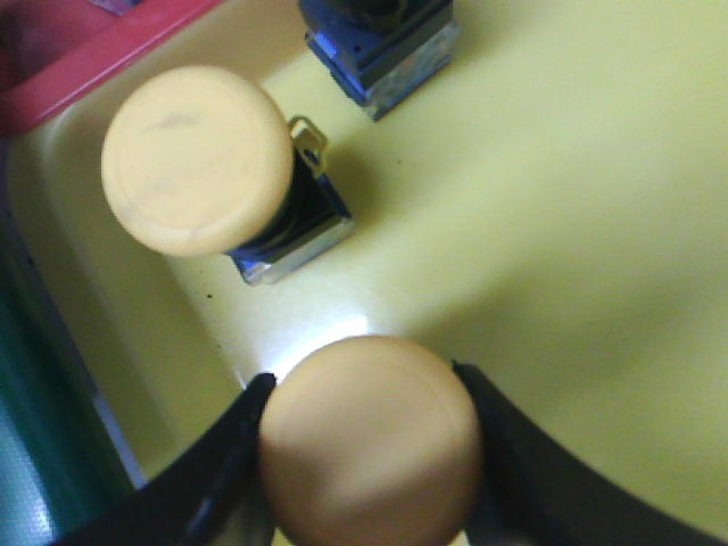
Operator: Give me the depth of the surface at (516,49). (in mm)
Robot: 181 millimetres
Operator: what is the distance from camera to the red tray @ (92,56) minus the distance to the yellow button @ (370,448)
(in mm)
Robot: 73 millimetres
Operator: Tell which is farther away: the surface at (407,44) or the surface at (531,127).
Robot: The surface at (531,127)
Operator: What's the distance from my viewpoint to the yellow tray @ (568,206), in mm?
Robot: 172 millimetres
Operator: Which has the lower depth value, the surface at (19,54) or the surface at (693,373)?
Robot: The surface at (693,373)
